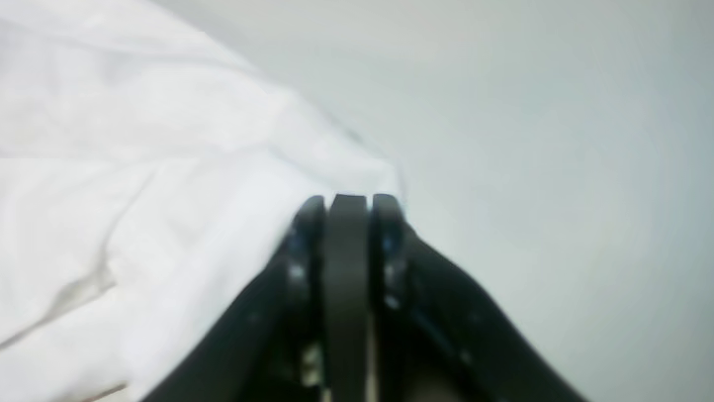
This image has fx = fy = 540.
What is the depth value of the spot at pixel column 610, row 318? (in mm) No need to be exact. The range from the camera to the spot at pixel column 610, row 318 is 192 mm.
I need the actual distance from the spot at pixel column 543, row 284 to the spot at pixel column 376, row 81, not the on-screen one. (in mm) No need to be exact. Straight-line distance, the spot at pixel column 543, row 284 to the spot at pixel column 376, row 81: 108 mm.
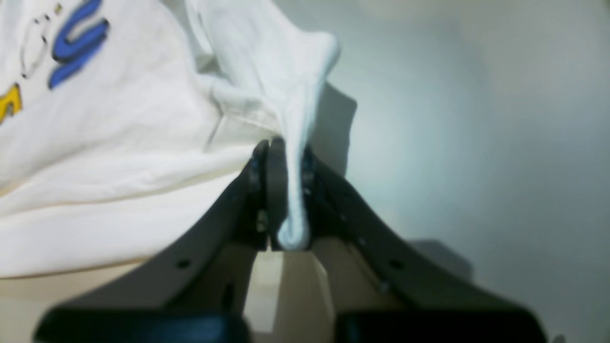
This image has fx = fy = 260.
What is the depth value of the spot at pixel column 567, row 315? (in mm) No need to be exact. The range from the camera to the spot at pixel column 567, row 315 is 118 mm.
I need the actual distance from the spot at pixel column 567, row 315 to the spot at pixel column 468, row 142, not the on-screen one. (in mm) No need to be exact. Straight-line distance, the spot at pixel column 567, row 315 to the spot at pixel column 468, row 142: 91 mm.
